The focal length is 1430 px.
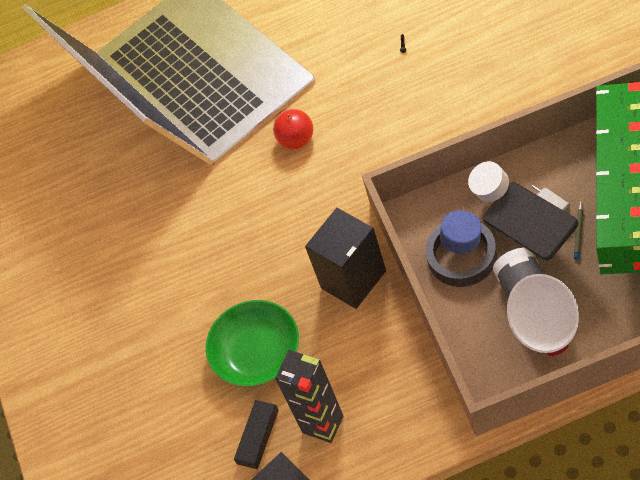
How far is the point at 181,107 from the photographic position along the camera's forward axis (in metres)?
2.23

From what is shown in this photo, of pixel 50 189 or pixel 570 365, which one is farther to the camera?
pixel 50 189

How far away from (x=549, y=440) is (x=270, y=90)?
2.711 feet

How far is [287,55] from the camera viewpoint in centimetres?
224.0

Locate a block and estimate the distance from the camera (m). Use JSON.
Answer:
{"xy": [256, 434], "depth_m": 1.909}

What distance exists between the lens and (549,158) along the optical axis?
2.06 meters

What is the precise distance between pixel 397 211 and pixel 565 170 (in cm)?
24.7

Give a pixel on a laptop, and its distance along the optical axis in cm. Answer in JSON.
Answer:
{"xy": [193, 73], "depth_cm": 225.5}

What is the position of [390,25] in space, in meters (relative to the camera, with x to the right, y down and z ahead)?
(0.111, -0.337, 2.248)

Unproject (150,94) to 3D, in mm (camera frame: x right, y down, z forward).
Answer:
(-267, -229, 2251)

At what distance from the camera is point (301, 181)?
212.8cm

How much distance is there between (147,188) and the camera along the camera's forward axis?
7.133ft

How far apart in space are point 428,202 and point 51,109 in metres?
0.65

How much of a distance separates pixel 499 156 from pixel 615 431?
68.6 cm

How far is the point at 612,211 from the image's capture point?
186.0 centimetres

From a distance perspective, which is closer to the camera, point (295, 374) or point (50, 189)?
point (295, 374)

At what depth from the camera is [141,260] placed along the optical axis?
6.921ft

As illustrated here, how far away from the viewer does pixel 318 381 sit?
179.1cm

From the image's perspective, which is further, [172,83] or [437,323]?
[172,83]
